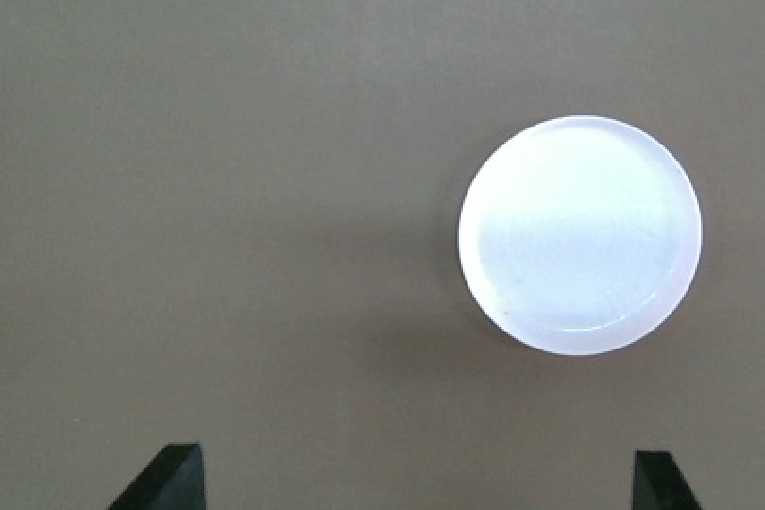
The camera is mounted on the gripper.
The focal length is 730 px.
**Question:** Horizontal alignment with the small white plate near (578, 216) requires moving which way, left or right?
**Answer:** In the photo, the small white plate near (578, 216) is found to the right of the gripper.

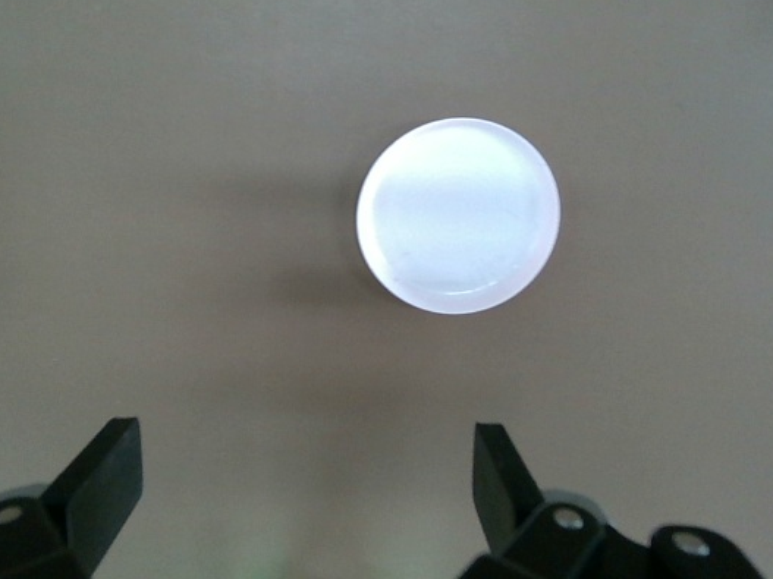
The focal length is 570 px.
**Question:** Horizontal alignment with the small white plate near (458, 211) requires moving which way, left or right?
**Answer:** In the photo, the small white plate near (458, 211) is found to the right of the gripper.

